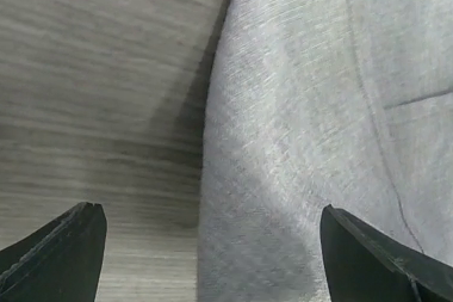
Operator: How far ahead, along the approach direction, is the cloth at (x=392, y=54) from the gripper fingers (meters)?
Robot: 0.116 meters
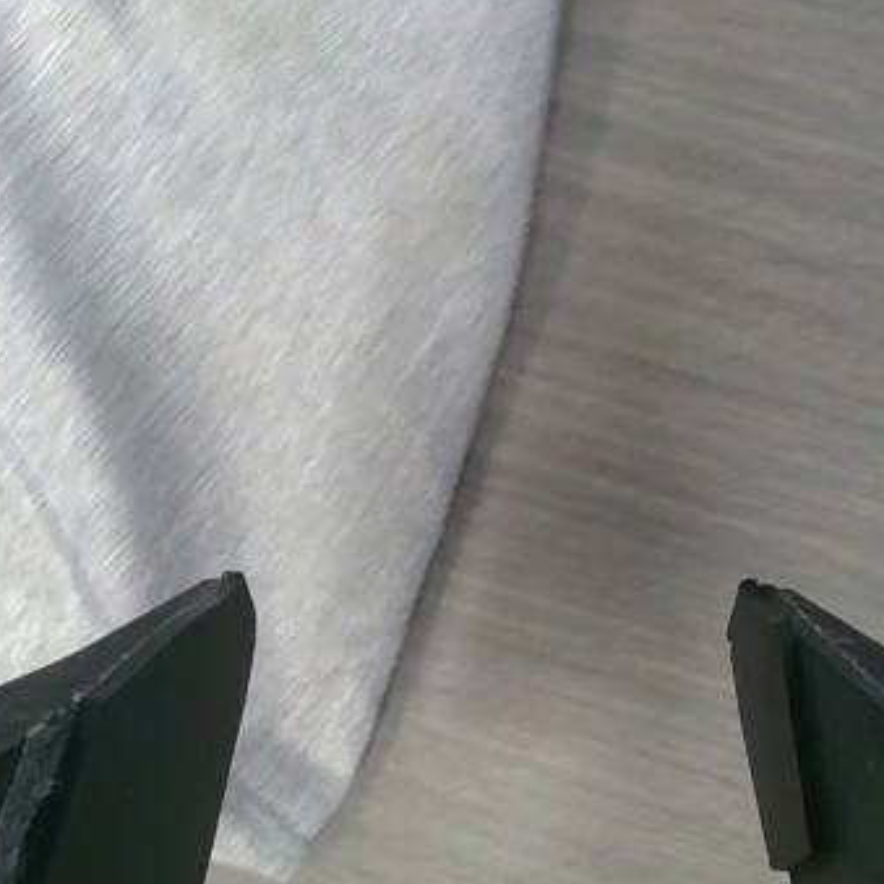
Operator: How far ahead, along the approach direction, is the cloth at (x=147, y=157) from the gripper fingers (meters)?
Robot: 0.127 meters
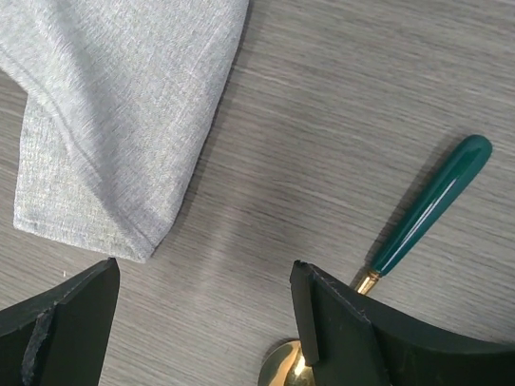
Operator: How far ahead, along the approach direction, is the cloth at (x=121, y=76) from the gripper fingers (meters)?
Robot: 0.131 meters
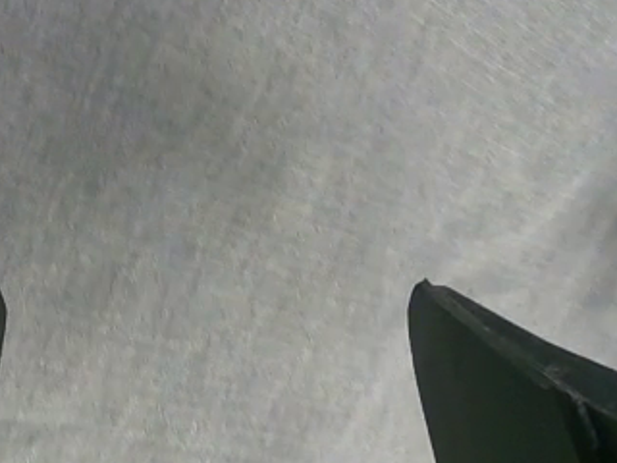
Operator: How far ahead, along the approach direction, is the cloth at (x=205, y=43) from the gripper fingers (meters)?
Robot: 0.059 meters
